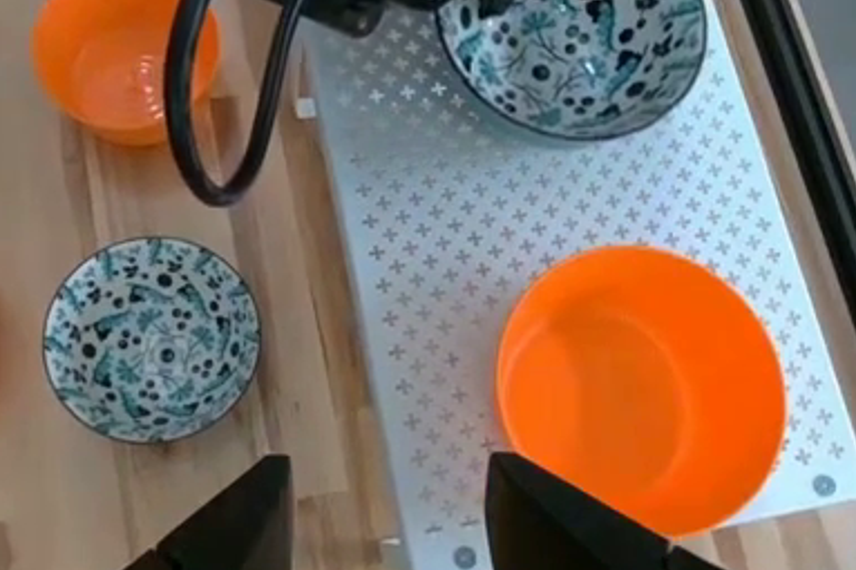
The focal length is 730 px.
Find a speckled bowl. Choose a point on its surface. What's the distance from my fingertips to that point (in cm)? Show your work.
Where the fingertips would meet: at (397, 483), depth ≈ 10.9 cm
Speckled bowl: at (579, 65), depth ≈ 35.9 cm
Forward = object depth - fingertip depth = 35.9 - 10.9 = 25.0 cm
Right of the fingertips ≈ 11.5 cm
Down from the fingertips ≈ -16.4 cm
Straight-line distance = √(forward² + right² + down²) = √(25.0² + 11.5² + (-16.4)²) = 32.0 cm
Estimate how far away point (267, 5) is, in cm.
52.2
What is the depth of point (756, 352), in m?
0.295
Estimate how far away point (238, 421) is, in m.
0.459
